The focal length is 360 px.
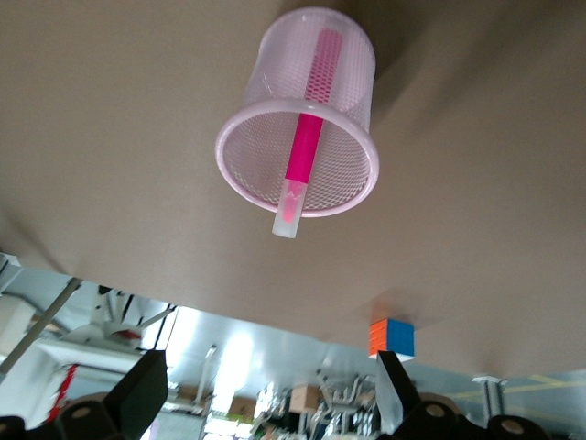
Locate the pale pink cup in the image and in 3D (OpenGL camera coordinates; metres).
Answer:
(343, 64), at (0.023, 0.078, -0.172)

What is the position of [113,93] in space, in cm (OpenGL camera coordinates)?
(-14.2, 10.2, -27.5)

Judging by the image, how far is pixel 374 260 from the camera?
1.480ft

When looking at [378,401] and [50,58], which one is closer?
[378,401]

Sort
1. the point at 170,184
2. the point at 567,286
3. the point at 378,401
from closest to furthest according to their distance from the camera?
the point at 378,401 < the point at 170,184 < the point at 567,286

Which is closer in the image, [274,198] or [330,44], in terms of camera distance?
[330,44]

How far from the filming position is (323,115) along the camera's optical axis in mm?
148

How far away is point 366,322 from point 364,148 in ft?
1.83

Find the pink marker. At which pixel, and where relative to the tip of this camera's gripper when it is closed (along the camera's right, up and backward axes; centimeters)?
(305, 151), offset (1.6, 10.4, -3.9)

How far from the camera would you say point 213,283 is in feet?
1.97

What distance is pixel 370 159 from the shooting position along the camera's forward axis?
6.30 inches

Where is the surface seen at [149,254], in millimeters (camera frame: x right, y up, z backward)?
(-221, -46, -535)

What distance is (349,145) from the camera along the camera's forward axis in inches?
8.40

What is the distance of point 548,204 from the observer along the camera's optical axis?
0.32m

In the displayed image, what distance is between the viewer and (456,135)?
26.6cm

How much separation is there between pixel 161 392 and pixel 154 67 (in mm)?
212

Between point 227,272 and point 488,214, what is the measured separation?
1.211 feet

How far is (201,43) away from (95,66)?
89 millimetres

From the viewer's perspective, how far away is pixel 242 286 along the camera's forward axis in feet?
1.94
